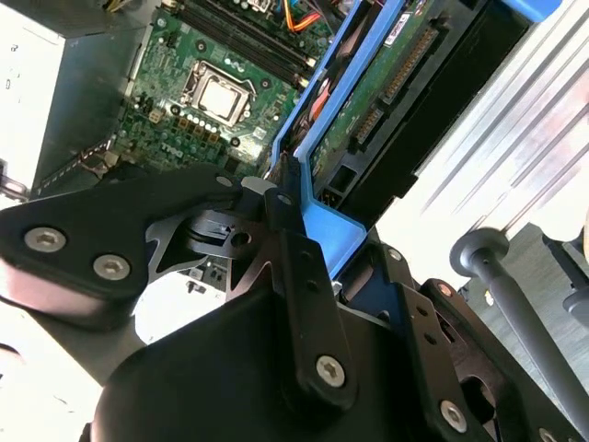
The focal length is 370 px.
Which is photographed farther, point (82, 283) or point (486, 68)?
point (486, 68)

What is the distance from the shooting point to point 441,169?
45.5cm

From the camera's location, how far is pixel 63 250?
0.065m

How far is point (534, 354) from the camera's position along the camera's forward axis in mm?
434

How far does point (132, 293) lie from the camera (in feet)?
0.210

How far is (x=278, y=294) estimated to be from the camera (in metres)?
0.079

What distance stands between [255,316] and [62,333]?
3.4 cm

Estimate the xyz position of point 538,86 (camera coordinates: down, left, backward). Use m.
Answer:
(-0.149, -0.275, -0.403)

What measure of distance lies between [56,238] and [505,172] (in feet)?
1.649

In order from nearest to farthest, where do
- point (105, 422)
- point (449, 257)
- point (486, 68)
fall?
point (105, 422) < point (486, 68) < point (449, 257)

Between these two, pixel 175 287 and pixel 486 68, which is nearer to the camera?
pixel 486 68

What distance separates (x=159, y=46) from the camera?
0.375 meters

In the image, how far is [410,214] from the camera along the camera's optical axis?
1.601 ft

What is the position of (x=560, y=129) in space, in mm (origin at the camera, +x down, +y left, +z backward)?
(-106, -316, -427)

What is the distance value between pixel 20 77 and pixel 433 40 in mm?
283

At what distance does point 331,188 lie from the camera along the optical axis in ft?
0.428

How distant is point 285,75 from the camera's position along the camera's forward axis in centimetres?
37.9

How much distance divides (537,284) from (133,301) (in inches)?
75.29

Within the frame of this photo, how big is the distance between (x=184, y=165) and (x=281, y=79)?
0.154 meters

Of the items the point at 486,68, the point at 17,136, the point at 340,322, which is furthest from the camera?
the point at 17,136

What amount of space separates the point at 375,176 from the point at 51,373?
0.343 ft

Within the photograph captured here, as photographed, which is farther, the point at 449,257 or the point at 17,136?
the point at 449,257

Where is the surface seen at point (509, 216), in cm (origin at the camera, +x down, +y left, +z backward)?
(-0.3, -29.2, -48.9)
